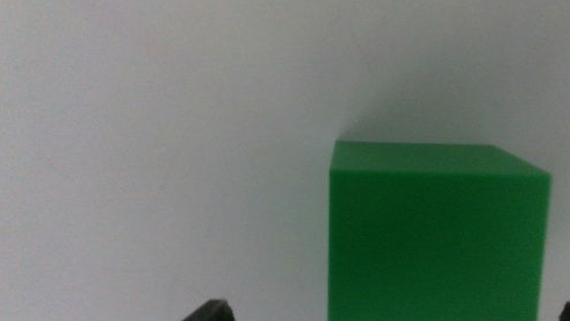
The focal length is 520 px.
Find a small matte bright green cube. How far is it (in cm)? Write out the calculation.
Position in the image: (433, 259)
Endpoints: (329, 257), (542, 260)
Size in the image = √((542 - 329)² + (260 - 257)²) = 213 px
True size ≈ 4.8 cm
Depth = focal length × true size / size in the image = 520 × 4.8 / 213 = 11.7 cm
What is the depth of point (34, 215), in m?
0.160
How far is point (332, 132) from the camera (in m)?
0.158
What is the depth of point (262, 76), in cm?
15.4
